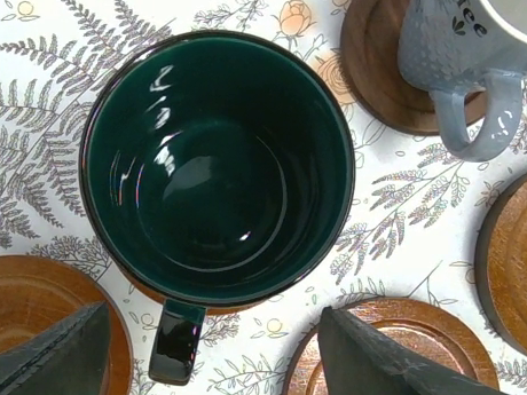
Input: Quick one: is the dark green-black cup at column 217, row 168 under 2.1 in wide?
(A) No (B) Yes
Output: (A) No
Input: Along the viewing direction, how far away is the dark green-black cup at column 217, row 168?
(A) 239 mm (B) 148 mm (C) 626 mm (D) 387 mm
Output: (A) 239 mm
